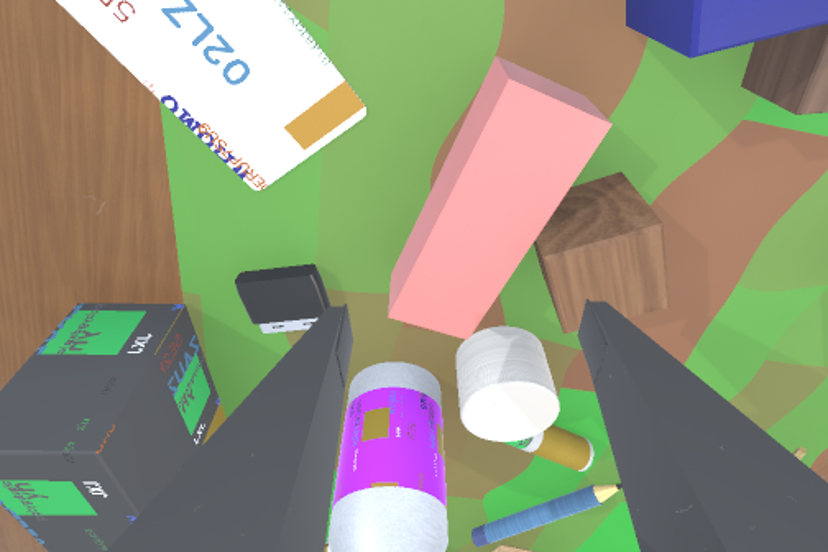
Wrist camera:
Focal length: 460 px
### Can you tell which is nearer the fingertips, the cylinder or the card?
Pretty sure it's the cylinder.

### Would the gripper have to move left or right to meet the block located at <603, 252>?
Pretty sure it's right.

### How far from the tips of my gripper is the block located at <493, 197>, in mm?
42 mm away.

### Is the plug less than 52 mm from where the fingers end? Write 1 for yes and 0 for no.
0

